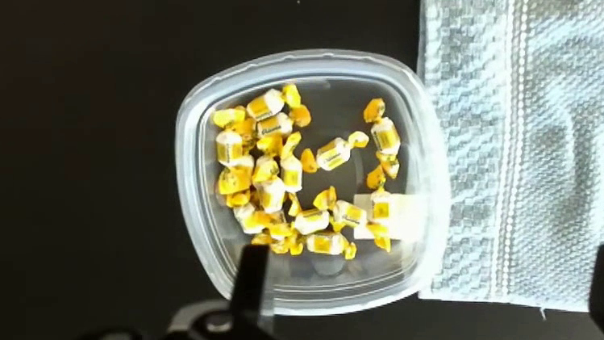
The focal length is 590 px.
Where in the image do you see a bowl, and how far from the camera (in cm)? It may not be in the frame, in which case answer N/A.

[189, 155], 39 centimetres

